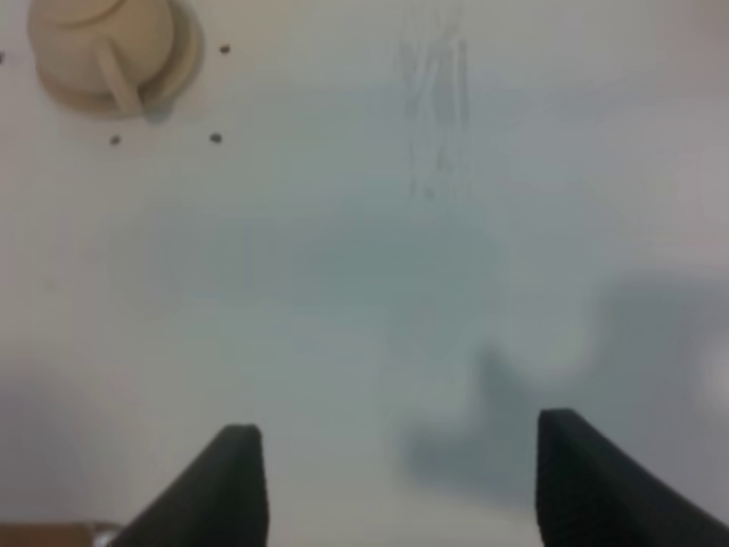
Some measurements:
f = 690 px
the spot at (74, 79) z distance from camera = 16.6 inches
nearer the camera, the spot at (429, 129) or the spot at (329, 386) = The spot at (329, 386)
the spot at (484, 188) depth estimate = 16.4 inches
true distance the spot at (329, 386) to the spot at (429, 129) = 6.8 inches
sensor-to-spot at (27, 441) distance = 14.6 inches
